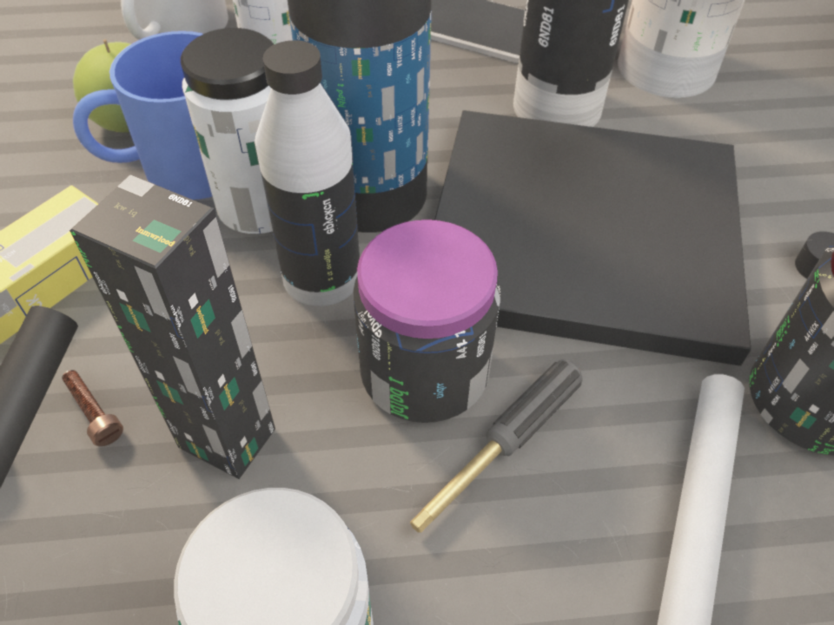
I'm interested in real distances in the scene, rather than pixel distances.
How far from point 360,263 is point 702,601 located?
0.806 ft

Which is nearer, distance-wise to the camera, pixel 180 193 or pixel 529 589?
pixel 529 589

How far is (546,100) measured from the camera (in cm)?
61.9

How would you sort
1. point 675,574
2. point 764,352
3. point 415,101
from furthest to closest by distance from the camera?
point 415,101, point 764,352, point 675,574

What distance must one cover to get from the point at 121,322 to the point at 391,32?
0.225m

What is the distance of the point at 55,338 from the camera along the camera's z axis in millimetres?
340

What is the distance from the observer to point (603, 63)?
596 mm

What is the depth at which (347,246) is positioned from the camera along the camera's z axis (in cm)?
49.7

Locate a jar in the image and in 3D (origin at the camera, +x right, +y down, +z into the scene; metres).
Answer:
(229,120), at (-0.117, -0.120, 0.481)

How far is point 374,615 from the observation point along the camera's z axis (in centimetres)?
40.3

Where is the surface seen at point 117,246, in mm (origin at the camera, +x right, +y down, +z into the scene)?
(-119, -26, 307)

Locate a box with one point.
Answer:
[605, 233]

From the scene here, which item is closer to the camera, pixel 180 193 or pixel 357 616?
pixel 357 616

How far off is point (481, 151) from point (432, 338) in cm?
24.2

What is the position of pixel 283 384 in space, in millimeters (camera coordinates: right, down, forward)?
(-85, 46, 490)

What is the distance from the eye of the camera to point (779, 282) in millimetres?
545

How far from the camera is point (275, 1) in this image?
0.637 meters

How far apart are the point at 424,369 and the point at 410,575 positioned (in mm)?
111

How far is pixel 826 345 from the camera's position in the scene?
0.403m
